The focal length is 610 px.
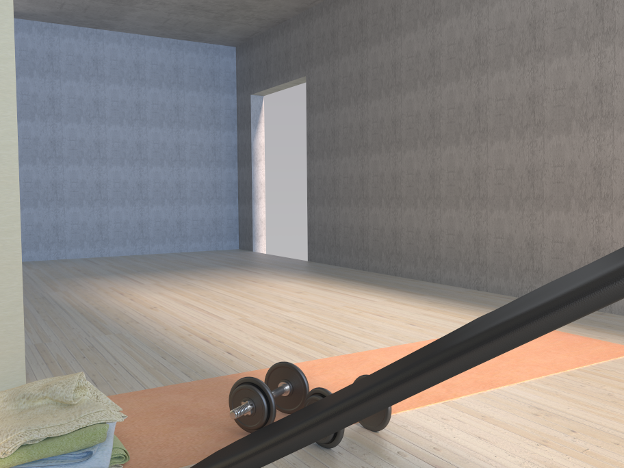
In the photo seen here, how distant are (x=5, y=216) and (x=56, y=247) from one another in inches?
211

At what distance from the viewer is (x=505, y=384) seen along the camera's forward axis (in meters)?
2.33

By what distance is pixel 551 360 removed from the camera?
8.75ft

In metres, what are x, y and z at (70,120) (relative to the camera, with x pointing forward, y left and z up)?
(7.24, 2.87, 1.35)

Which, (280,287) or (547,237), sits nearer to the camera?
(547,237)

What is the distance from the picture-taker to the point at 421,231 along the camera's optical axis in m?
5.14

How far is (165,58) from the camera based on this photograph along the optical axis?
7.78 metres

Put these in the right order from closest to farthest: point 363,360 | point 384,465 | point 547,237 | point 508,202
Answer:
point 384,465, point 363,360, point 547,237, point 508,202

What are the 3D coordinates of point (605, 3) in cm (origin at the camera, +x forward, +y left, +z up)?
(362, -177, 139)

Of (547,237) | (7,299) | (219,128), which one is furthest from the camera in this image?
(219,128)

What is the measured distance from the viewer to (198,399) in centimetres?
221

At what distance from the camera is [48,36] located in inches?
278

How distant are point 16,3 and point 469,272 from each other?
17.6 feet

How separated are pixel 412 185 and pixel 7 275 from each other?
3.63m

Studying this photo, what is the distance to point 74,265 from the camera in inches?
259

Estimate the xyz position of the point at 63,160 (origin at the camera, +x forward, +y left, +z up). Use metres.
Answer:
(7.23, 2.95, 0.87)

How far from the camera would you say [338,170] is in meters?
6.21

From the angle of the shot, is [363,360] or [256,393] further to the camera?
[363,360]

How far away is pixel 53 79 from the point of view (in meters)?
7.12

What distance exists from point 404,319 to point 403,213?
1.91 meters

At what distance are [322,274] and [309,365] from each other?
10.1ft

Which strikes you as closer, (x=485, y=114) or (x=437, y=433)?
(x=437, y=433)

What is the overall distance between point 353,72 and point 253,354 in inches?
149
